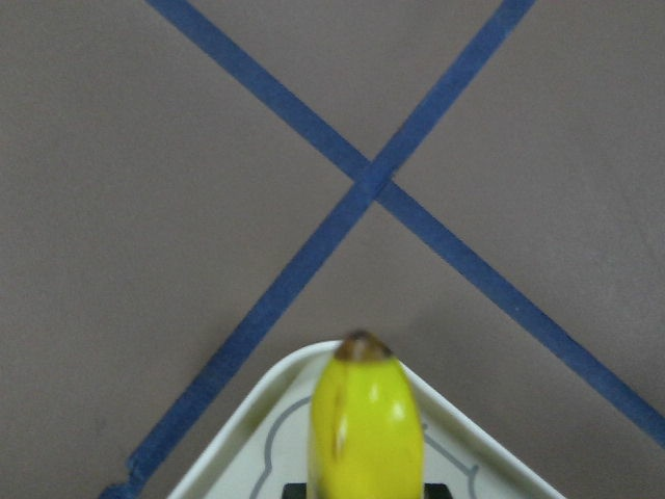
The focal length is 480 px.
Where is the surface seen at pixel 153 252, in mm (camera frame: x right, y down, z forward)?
(-65, 0, 175)

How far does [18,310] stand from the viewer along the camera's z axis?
0.17 m

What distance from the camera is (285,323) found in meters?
0.18

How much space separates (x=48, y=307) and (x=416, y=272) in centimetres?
13.3

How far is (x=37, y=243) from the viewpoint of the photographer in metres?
0.17

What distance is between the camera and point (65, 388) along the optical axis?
0.17 m

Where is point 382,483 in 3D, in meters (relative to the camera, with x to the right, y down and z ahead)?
(0.012, 0.057, 0.120)

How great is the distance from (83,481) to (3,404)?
3.8 centimetres

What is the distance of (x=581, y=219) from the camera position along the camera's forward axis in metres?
0.20

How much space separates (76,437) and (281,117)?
0.445 ft

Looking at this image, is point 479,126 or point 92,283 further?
point 479,126

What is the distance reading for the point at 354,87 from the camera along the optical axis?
186 mm

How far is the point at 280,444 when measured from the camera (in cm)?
17.4

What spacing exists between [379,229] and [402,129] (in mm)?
40

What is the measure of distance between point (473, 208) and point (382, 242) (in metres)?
0.04

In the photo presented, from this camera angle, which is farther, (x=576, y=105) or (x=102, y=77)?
(x=576, y=105)

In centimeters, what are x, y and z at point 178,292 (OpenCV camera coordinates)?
(-5.6, 1.5, 17.5)

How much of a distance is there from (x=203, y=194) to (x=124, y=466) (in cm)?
10.0

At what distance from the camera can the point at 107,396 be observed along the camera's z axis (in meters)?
0.17

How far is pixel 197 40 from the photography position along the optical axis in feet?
0.59
